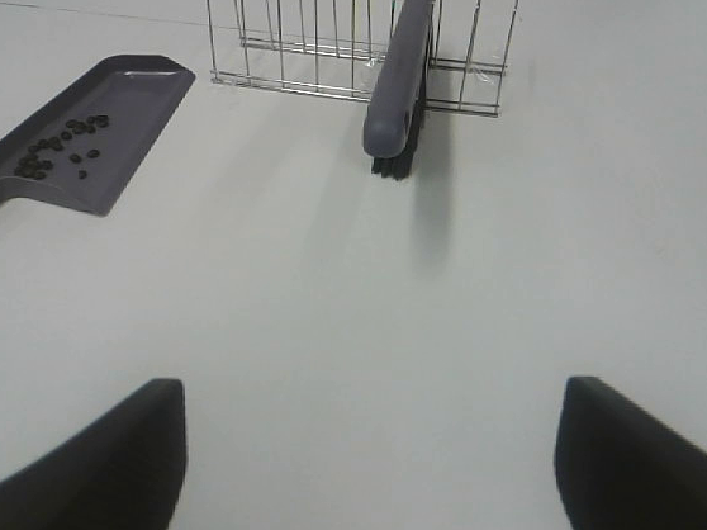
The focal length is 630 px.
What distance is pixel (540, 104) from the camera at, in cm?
63.8 cm
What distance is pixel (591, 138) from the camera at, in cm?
59.8 cm
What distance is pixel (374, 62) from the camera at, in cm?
69.3 cm
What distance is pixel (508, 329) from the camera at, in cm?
44.4 cm
